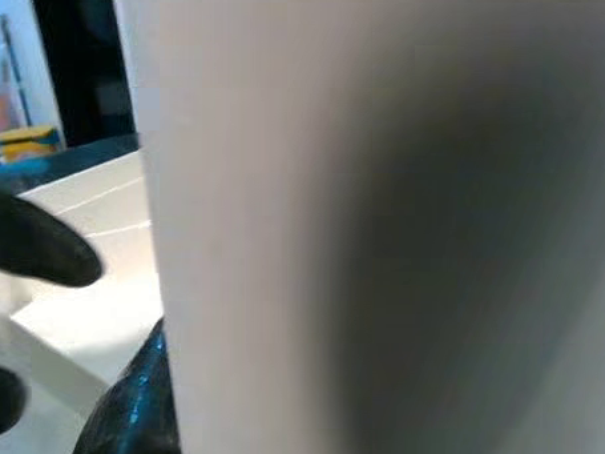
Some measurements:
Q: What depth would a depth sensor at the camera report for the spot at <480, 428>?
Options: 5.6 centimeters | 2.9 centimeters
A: 5.6 centimeters
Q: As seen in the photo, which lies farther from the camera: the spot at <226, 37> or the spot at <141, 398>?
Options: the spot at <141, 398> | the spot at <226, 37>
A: the spot at <141, 398>
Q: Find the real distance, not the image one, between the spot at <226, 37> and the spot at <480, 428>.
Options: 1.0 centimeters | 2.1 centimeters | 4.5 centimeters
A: 4.5 centimeters
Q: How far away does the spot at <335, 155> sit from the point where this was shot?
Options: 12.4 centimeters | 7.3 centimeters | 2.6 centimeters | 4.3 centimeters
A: 4.3 centimeters
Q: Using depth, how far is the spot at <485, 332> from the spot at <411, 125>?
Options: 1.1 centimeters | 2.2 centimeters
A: 2.2 centimeters
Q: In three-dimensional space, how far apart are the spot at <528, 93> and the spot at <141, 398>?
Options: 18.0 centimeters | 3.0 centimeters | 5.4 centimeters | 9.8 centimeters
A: 5.4 centimeters
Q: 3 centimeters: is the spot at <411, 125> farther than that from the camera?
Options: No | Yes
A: Yes
